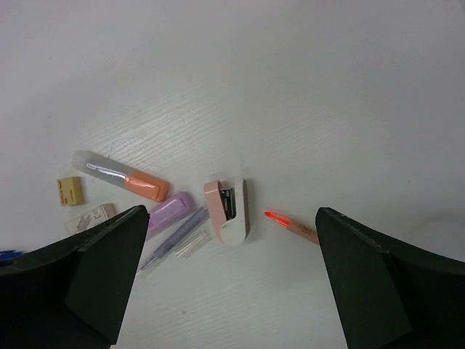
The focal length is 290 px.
Q1. Does aligning the hand with the purple marker at x=178, y=205 involve moving right?
A. Yes B. No
A1. B

Q2. From the wrist camera, does the red pen at x=293, y=225 show up left or right of the gripper?
A. left B. right
A2. B

Q3. Distance from the jaw tips to the red pen at x=293, y=225 along the approach axis?
A. 6.5 cm B. 4.4 cm C. 9.5 cm
A3. A

